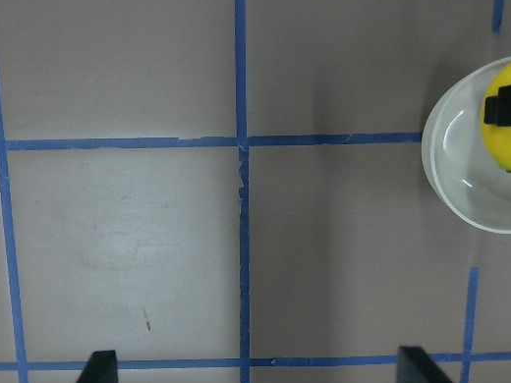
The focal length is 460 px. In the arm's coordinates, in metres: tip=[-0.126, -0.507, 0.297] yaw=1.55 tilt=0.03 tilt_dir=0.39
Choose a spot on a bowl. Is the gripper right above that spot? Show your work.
Bowl: at (487, 196)
Spot straight below the gripper: (229, 209)
Offset right in the image ≈ 0.261 m
Offset up in the image ≈ 0.005 m
Image right, in the arm's axes = (cos(yaw), sin(yaw)) = (cos(1.55), sin(1.55)) = (0.021, 1.000)
Image up, in the arm's axes = (-sin(yaw), cos(yaw)) = (-1.000, 0.021)
Move = offset right × image right + offset up × image up = 0.261 × (0.021, 1.000) + 0.005 × (-1.000, 0.021) = (0.000, 0.261) m
Target = tip + move = (-0.126, -0.507) + (0.000, 0.261) = (-0.126, -0.246) m
Distance to move = √(0.000² + 0.261²) = 0.261 m
Lined up (within 0.02 m)? 0.261 ≥ 0.02, so no
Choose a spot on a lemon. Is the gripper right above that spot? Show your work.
Lemon: at (507, 143)
Spot straight below the gripper: (229, 209)
Offset right in the image ≈ 0.228 m
Offset up in the image ≈ 0.063 m
Image right, in the arm's axes = (cos(yaw), sin(yaw)) = (cos(1.55), sin(1.55)) = (0.021, 1.000)
Image up, in the arm's axes = (-sin(yaw), cos(yaw)) = (-1.000, 0.021)
Move = offset right × image right + offset up × image up = 0.228 × (0.021, 1.000) + 0.063 × (-1.000, 0.021) = (-0.058, 0.229) m
Target = tip + move = (-0.126, -0.507) + (-0.058, 0.229) = (-0.184, -0.278) m
Distance to move = √((-0.058)² + 0.229²) = 0.236 m
Lined up (within 0.02 m)? 0.236 ≥ 0.02, so no
